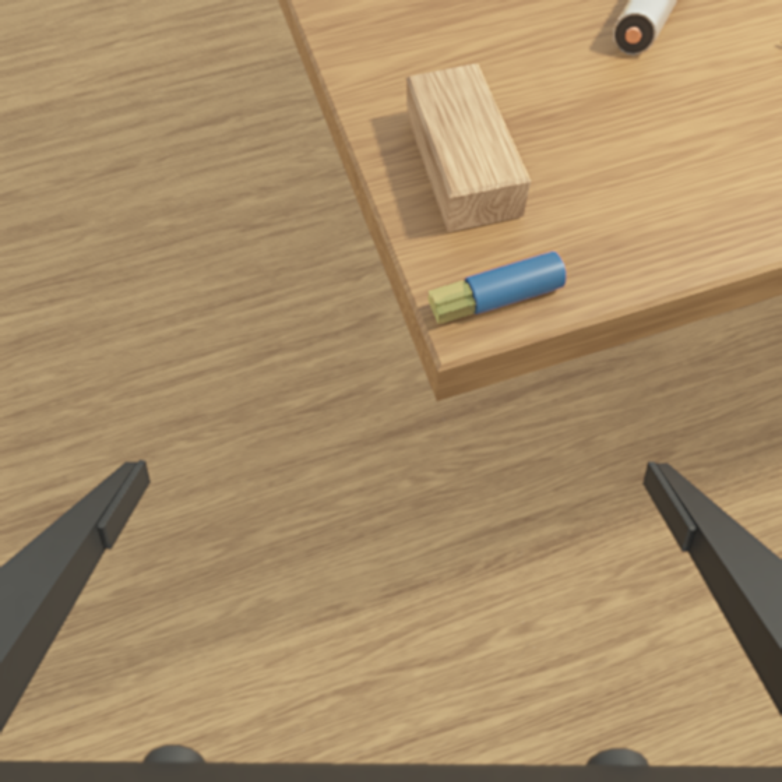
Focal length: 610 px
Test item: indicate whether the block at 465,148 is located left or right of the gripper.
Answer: Right
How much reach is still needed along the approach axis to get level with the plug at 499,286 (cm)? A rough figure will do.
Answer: About 13 cm
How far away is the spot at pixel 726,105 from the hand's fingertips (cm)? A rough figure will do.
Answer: About 28 cm
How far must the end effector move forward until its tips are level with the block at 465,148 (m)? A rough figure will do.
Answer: About 0.18 m
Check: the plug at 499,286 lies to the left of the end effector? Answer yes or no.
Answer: No
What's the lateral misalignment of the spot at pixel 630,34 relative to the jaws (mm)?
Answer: Right: 113 mm
